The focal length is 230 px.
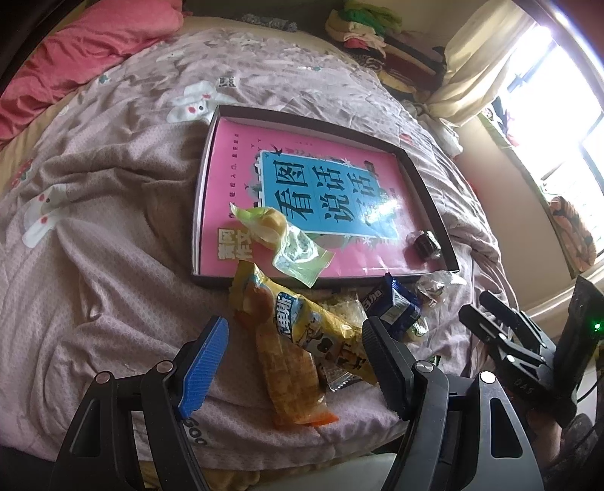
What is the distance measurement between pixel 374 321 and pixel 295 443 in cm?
11.9

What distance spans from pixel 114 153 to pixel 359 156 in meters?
0.322

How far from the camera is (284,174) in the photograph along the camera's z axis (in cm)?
25.3

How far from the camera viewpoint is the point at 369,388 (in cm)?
18.6

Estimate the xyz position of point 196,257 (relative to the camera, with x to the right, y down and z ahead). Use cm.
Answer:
(-7.4, -0.1, 16.1)

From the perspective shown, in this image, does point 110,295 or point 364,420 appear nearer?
point 110,295

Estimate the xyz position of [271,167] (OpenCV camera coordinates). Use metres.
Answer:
(-0.030, -0.103, 0.252)

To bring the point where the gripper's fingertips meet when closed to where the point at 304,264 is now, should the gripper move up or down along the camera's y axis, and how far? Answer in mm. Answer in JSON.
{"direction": "up", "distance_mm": 29}

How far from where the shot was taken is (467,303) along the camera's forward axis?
268mm

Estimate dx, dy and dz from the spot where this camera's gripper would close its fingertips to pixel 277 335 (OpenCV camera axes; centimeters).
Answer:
(-1.3, 1.8, 2.3)

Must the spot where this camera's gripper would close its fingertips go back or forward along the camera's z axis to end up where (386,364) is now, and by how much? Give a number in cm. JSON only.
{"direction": "back", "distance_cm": 5.2}

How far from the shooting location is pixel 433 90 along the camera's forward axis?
124.8 cm

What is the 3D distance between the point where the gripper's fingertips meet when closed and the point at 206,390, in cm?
6.7

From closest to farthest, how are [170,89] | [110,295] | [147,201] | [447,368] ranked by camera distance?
[110,295]
[147,201]
[447,368]
[170,89]

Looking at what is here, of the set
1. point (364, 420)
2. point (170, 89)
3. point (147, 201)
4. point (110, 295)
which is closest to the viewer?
point (110, 295)

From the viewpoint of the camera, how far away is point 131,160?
0.537ft

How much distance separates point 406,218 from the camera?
29.5 cm

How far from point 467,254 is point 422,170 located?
7.13 inches

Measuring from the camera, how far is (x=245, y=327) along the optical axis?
160 millimetres

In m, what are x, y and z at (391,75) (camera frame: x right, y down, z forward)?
(0.682, -1.331, 1.204)

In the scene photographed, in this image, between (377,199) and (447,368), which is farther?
(377,199)

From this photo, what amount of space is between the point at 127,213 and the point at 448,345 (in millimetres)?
378

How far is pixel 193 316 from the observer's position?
15.2 centimetres

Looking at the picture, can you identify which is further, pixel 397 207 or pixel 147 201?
pixel 397 207

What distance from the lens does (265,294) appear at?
0.141 meters

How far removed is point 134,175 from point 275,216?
14.6 cm

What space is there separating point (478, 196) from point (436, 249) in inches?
64.92
